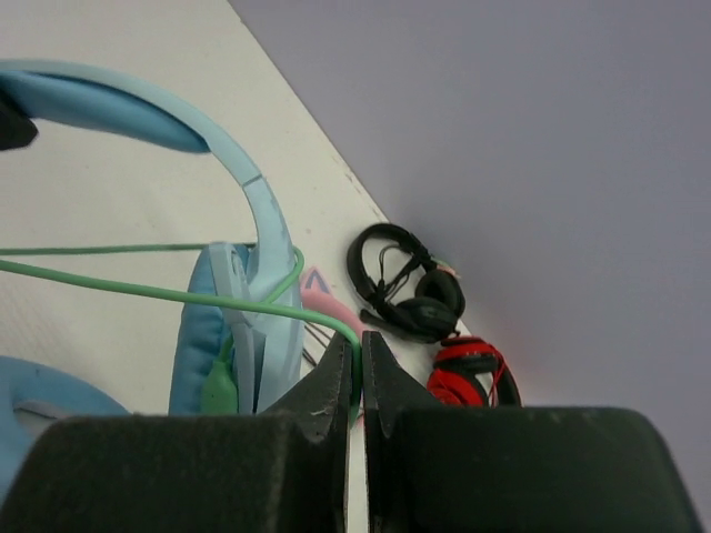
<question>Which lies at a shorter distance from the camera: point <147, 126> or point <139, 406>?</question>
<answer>Point <147, 126>, I think.</answer>
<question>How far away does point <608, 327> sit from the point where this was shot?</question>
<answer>59.2 centimetres.</answer>
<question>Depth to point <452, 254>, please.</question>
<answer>About 68.9 centimetres.</answer>
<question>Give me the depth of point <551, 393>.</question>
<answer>Around 68.5 centimetres.</answer>
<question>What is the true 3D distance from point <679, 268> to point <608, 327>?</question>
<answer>It's about 11.9 centimetres.</answer>
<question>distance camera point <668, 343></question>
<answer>It's about 55.6 centimetres away.</answer>
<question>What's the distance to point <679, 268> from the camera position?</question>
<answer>Point <679, 268> sits about 51.4 centimetres away.</answer>
